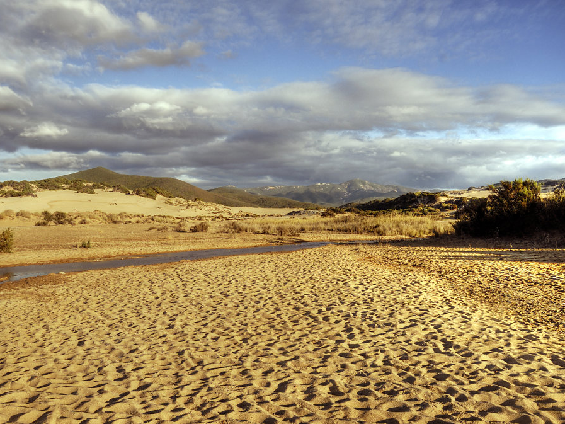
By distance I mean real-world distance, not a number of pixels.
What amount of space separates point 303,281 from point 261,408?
24.5 ft

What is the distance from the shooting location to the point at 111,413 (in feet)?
14.1

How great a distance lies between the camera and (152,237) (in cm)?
2859

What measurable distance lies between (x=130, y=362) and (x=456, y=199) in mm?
60742

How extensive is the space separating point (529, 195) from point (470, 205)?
13.2 ft

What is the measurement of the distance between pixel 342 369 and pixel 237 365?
1.70 metres

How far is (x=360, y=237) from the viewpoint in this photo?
3071 centimetres

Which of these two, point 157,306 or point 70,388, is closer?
point 70,388

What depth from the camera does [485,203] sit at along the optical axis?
23.6 meters

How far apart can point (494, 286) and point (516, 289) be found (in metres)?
0.60

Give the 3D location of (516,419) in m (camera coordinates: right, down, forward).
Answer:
(2.65, 2.36, 3.99)

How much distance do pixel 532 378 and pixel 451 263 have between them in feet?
33.2

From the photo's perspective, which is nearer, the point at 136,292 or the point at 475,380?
the point at 475,380

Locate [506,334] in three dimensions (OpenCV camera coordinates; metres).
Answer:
(4.19, 2.29, 6.59)

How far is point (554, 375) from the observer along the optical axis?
496 cm

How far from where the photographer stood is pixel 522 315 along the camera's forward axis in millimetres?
7692

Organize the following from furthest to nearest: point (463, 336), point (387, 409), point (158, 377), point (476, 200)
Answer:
point (476, 200)
point (463, 336)
point (158, 377)
point (387, 409)

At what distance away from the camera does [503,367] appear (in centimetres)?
525

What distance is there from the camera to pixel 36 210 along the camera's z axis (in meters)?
44.2

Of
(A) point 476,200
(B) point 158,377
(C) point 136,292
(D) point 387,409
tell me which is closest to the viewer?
(D) point 387,409

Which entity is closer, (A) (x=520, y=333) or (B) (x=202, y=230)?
(A) (x=520, y=333)

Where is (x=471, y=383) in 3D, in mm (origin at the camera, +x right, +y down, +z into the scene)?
(2614, 2378, 4865)

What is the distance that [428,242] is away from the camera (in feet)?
74.4
